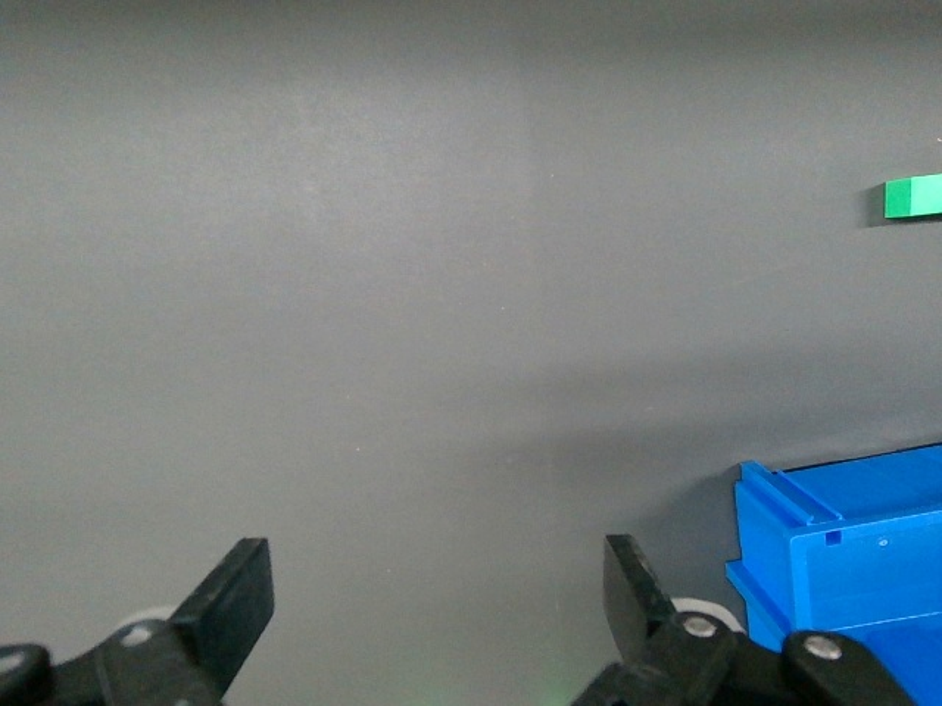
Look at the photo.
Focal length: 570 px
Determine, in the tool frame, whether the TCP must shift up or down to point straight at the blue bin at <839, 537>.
Go down.
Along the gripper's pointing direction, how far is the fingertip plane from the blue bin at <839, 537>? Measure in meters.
About 0.296 meters.
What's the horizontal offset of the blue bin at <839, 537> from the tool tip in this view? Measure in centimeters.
Maybe 31.1 centimeters to the right.
